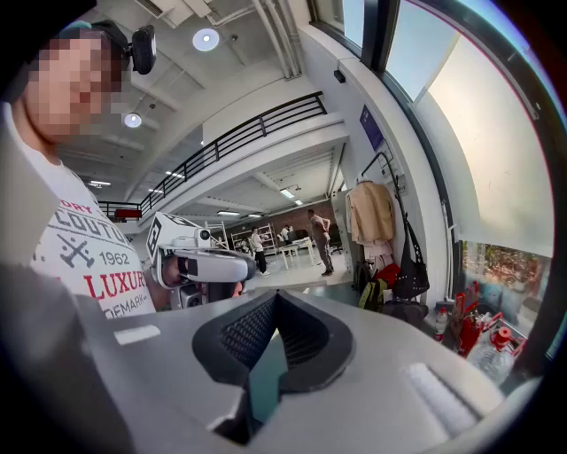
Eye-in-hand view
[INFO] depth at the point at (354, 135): 65 in.
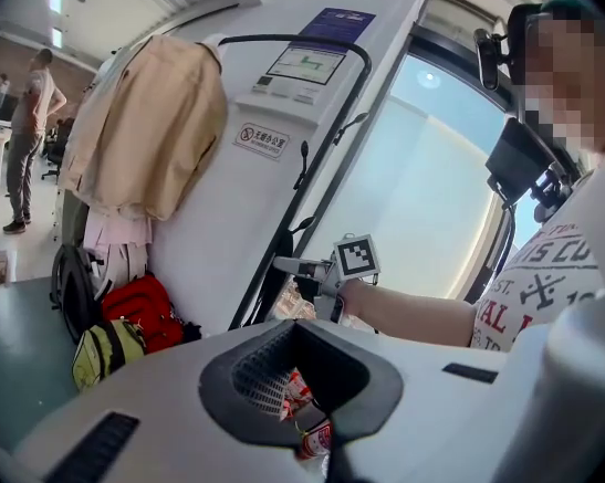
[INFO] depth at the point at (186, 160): 23 in.
